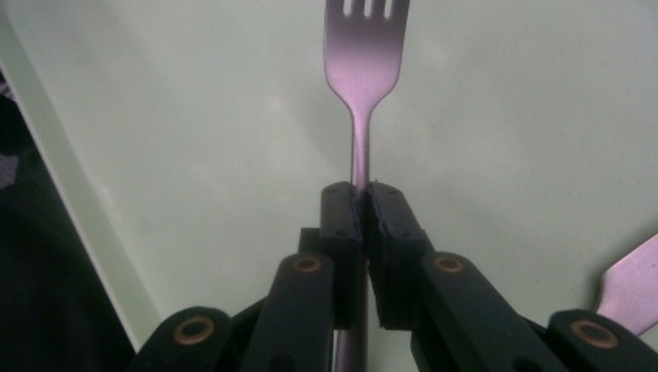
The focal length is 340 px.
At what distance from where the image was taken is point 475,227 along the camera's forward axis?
0.134 m

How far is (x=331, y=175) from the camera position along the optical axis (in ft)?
0.492

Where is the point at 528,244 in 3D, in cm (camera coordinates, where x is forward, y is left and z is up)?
(12.9, -7.7, -2.2)

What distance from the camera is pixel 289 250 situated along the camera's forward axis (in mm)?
150

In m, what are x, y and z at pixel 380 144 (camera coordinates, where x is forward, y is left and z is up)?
(0.147, -0.023, 0.018)

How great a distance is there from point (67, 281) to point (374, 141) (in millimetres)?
208

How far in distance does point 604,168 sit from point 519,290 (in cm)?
5.6

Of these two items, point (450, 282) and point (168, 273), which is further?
point (168, 273)

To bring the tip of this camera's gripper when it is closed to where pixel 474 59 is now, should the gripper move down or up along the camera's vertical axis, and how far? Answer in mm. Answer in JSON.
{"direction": "up", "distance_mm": 60}

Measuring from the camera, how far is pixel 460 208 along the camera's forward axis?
136 millimetres

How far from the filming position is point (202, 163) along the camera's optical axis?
0.165 meters

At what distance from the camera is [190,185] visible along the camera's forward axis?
16.5 centimetres

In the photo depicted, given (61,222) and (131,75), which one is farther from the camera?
(61,222)

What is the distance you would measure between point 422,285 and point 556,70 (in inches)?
4.73

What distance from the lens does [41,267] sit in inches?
8.41

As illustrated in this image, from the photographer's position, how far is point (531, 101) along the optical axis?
0.444 feet

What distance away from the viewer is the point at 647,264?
115 mm

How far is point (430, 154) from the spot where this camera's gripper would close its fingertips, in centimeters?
4.9

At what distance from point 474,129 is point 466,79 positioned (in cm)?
2.2

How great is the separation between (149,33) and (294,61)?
87mm

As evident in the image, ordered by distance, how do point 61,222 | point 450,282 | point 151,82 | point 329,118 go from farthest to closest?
point 61,222 > point 151,82 > point 329,118 > point 450,282

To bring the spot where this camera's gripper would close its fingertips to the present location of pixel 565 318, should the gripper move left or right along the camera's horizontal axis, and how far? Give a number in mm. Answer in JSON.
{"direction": "right", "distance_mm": 31}

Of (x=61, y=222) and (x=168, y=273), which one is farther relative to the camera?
(x=61, y=222)

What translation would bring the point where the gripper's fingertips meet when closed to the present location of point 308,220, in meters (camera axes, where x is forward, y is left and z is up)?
(0.037, 0.018, -0.009)

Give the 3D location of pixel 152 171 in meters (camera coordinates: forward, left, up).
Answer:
(0.171, 0.089, 0.007)

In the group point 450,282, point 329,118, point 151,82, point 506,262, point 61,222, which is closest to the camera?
point 450,282

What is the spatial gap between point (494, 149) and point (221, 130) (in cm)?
12.4
